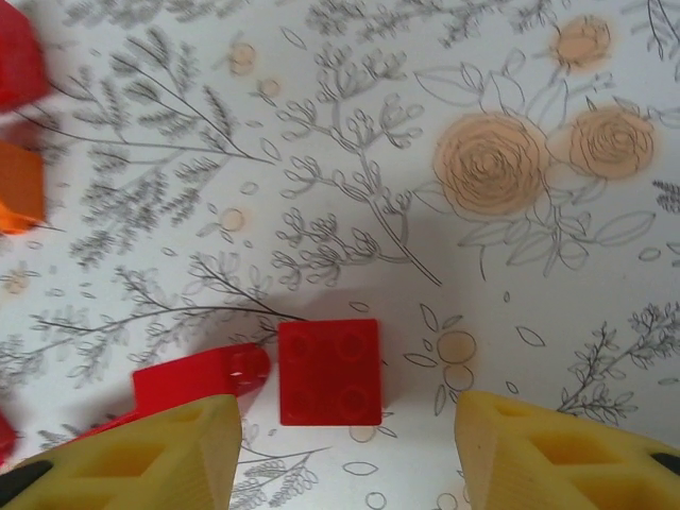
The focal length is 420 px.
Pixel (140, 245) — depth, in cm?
That's 16.3 cm.
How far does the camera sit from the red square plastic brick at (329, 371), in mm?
Looks like 125 mm.
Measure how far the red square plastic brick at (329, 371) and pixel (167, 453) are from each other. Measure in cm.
6.3 cm or so.
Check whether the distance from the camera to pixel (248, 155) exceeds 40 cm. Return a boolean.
false
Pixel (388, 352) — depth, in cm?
Approximately 14.3 cm.
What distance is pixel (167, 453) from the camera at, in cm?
6.6 cm, roughly.
